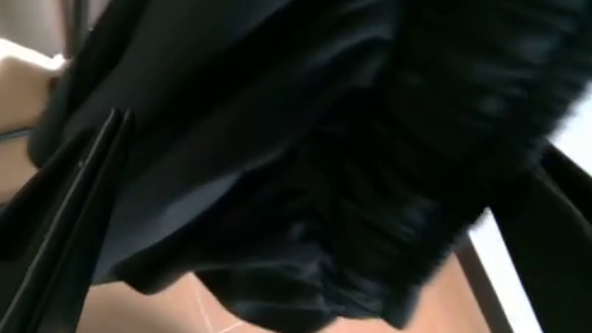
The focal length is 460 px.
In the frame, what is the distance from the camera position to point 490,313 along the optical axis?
4.963 ft

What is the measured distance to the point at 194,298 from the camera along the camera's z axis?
1.20 metres

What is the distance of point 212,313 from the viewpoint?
1207 mm

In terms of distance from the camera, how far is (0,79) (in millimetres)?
1105

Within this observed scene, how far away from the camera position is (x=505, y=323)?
148.0 cm

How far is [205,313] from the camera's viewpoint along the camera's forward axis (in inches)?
47.34

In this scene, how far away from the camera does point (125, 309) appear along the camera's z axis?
1.12m
